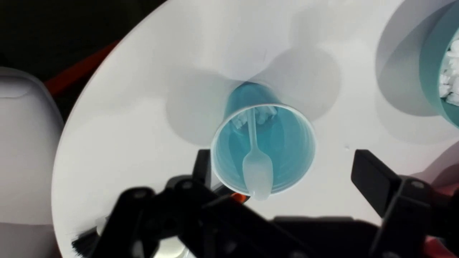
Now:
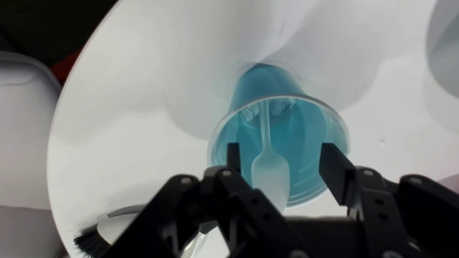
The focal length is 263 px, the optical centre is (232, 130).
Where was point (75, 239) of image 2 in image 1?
[73, 242]
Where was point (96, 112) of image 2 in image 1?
[105, 121]
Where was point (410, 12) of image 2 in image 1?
[362, 45]
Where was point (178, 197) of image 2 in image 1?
on the gripper
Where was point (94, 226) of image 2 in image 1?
[93, 229]
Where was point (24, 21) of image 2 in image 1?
[13, 38]
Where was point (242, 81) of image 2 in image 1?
[233, 96]
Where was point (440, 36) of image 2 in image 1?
[385, 64]
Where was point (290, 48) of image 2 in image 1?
[271, 70]
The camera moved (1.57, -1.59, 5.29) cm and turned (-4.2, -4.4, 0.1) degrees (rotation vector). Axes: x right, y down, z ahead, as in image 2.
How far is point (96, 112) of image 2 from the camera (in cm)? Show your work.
Same point in image 1: (105, 121)
Lens distortion: small
Without the rotation = (105, 121) rotated by (4.2, 4.4, -0.1) degrees = (128, 102)
Shift in x = 128 - 96 = 32 px
Pixels from centre = 128 - 232 = -104 px
Depth = (focal length × move right - pixels from centre × move ahead) / shift = (263 × 1.57 - (-104) × 5.29) / 32 = (412.91 - (-550.16)) / 32 = 963.07 / 32 = 30.1 cm
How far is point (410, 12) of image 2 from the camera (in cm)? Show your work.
Same point in image 1: (362, 45)
Lens distortion: small
Without the rotation = (362, 45) rotated by (4.2, 4.4, -0.1) degrees = (392, 19)
Shift in x = 392 - 410 = -18 px
Pixels from centre = 392 - 232 = 160 px
Depth = (focal length × move right - pixels from centre × move ahead) / shift = (263 × 1.57 - 160 × 5.29) / (-18) = (412.91 - 846.4) / (-18) = -433.49 / (-18) = 24.1 cm
